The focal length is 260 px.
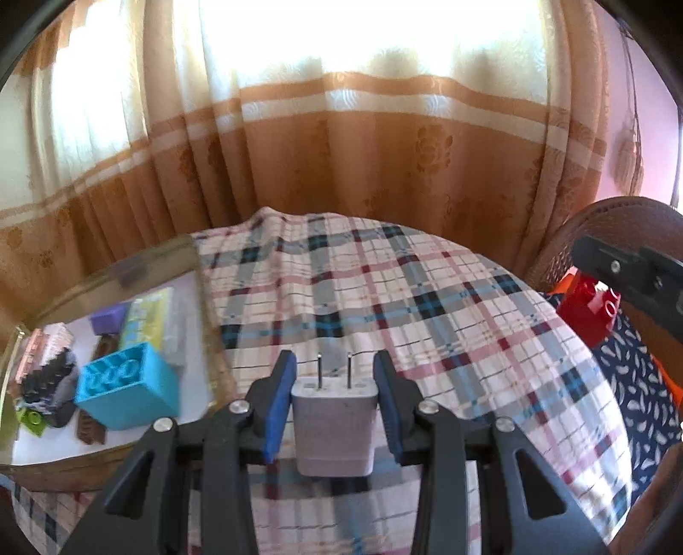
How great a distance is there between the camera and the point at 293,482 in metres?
0.110

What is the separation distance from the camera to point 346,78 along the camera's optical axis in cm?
28.2

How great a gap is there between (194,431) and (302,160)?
1.535 feet

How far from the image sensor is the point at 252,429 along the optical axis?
70 mm

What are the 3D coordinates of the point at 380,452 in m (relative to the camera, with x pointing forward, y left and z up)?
(0.121, -0.025, -0.087)

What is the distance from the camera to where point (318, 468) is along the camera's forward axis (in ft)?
0.312

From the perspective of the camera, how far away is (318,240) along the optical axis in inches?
10.63

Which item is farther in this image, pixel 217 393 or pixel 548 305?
pixel 548 305

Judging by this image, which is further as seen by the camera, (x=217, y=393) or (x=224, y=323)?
(x=224, y=323)

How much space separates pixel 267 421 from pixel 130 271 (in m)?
0.240

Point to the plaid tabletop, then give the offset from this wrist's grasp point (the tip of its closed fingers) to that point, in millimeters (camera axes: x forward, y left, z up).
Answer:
(427, 307), offset (63, -72, 24)

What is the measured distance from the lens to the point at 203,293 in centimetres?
16.3

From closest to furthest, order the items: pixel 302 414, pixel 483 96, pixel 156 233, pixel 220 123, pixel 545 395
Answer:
pixel 302 414
pixel 545 395
pixel 483 96
pixel 220 123
pixel 156 233

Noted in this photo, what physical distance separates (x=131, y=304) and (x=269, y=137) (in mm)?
354

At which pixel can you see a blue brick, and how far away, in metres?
(127, 390), 0.099 metres

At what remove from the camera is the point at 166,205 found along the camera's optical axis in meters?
0.547

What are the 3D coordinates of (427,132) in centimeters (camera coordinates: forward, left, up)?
(31.0, -13.5, 23.2)

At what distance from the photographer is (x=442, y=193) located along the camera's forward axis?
0.358m

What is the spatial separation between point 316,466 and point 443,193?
0.393 m

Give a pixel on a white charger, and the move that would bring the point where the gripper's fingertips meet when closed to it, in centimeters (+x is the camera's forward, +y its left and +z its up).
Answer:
[334, 427], offset (-3.5, 0.0, -1.9)

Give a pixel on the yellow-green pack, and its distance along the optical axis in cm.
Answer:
(147,317), 16.0 cm
